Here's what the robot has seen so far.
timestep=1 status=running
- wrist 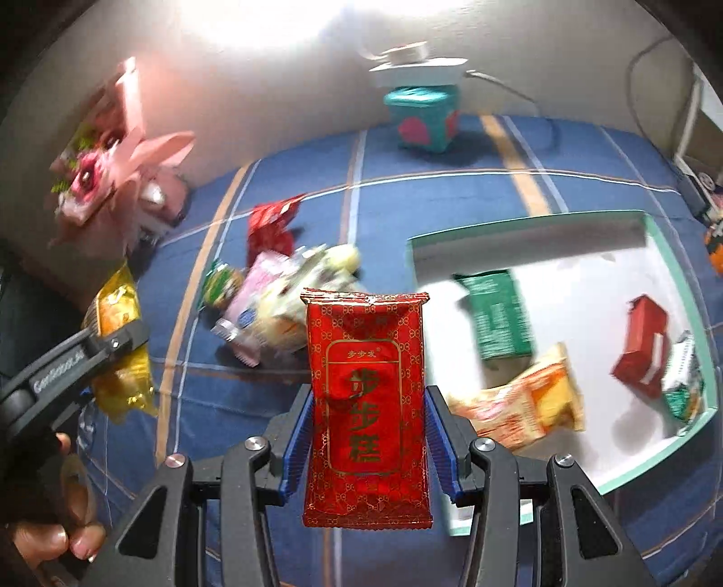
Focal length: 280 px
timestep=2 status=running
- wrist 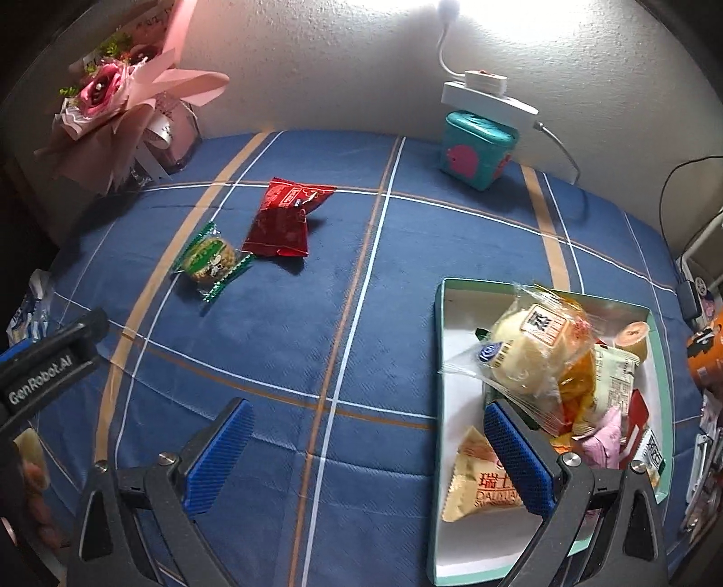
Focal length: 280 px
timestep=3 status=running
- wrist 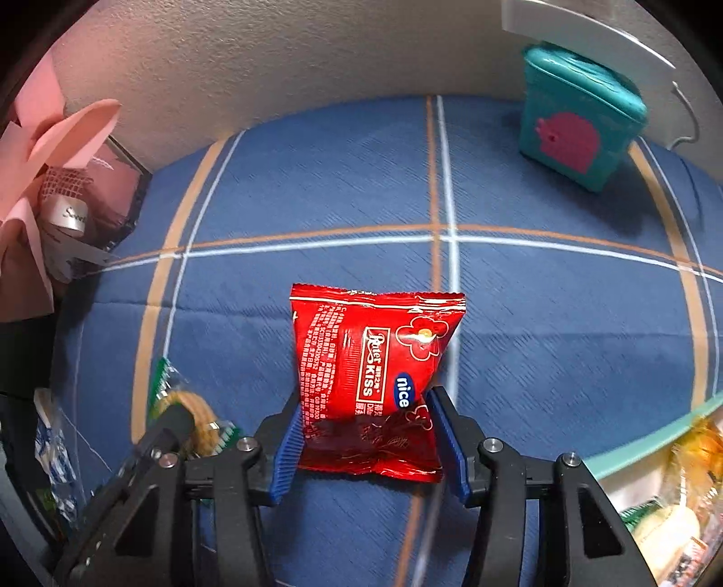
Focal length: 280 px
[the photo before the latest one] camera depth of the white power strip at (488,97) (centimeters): 21.8
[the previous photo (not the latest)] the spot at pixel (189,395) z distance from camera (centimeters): 19.6
